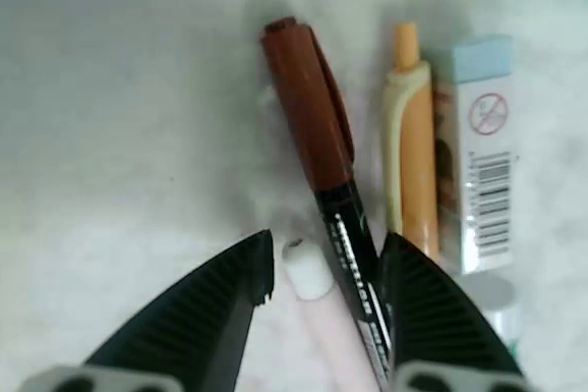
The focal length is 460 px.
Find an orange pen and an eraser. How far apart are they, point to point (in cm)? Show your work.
Orange pen: at (411, 151), depth ≈ 12.6 cm
Eraser: at (476, 151), depth ≈ 12.1 cm
Difference across the image ≈ 1.6 cm
Depth difference = 12.6 - 12.1 = 0.5 cm
Straight-line distance = √(difference across the image² + depth difference²) = √(1.6² + 0.5²) = 1.7 cm
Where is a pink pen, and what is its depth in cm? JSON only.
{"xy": [318, 320], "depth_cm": 14.1}
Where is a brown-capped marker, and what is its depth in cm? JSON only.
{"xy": [314, 120], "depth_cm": 11.9}
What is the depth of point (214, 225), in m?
0.134
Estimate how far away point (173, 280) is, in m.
0.138
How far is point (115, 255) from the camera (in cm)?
13.2
